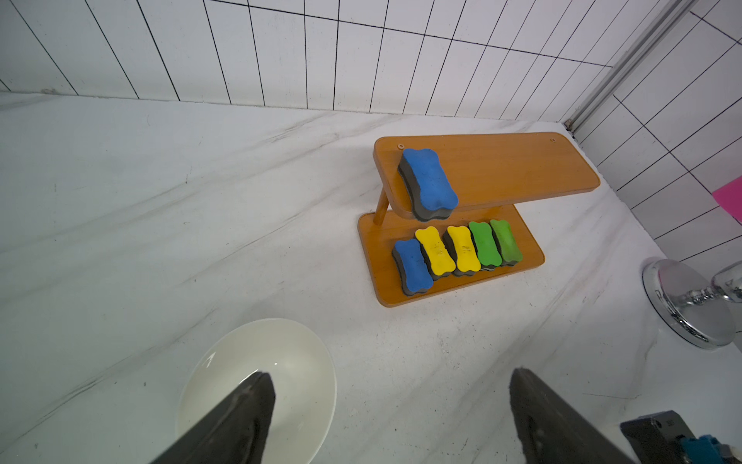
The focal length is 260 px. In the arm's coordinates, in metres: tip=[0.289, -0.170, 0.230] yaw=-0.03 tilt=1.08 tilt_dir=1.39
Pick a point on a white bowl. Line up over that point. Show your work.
White bowl: at (288, 362)
Where the gripper would land: (337, 402)
Gap right in the image ≈ -0.048 m
Gap up in the image ≈ 0.035 m
Image right, in the arm's axes = (cos(yaw), sin(yaw)) = (cos(-0.03), sin(-0.03)) = (1.000, -0.030)
Image up, in the arm's axes = (-sin(yaw), cos(yaw)) = (0.030, 1.000)
Move = gap right × image right + gap up × image up = -0.048 × (1.000, -0.030) + 0.035 × (0.030, 1.000) = (-0.047, 0.036) m
Goal = tip + move = (0.289, -0.170) + (-0.047, 0.036) = (0.242, -0.134) m
Distance to move = √((-0.047)² + 0.036²) = 0.059 m
Lined up to begin with (within 0.02 m)? 0.059 ≥ 0.02, so no
